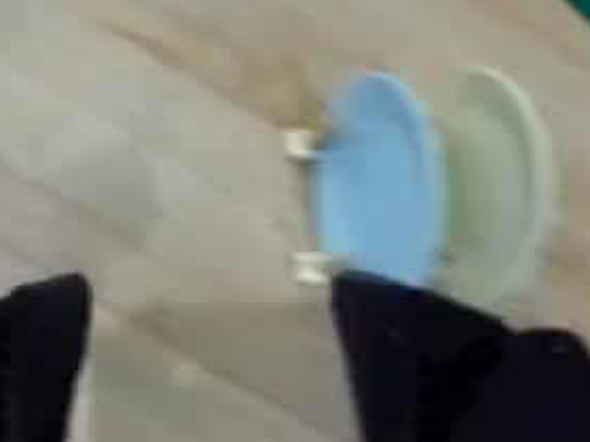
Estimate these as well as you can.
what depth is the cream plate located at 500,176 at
around 37.9 centimetres
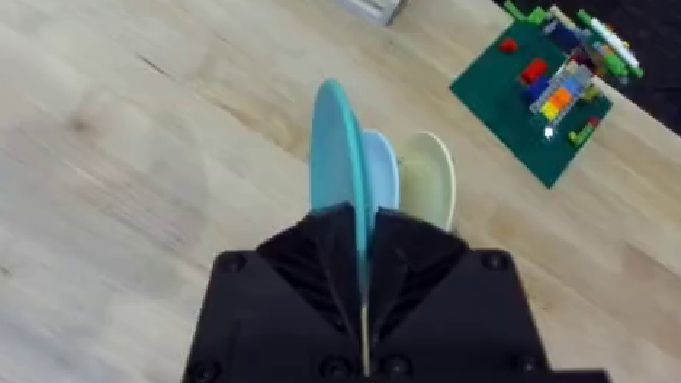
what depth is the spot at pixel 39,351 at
around 41.3 centimetres
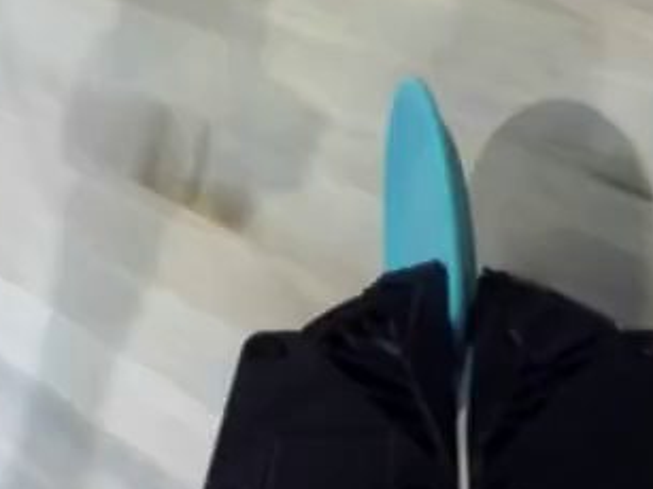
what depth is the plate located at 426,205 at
around 20.5 centimetres
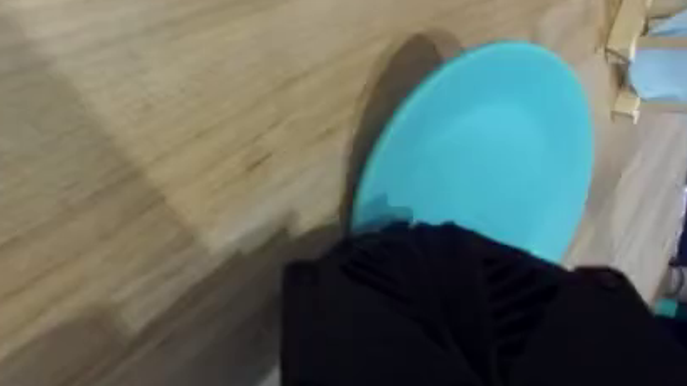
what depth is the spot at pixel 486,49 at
around 19.9 centimetres
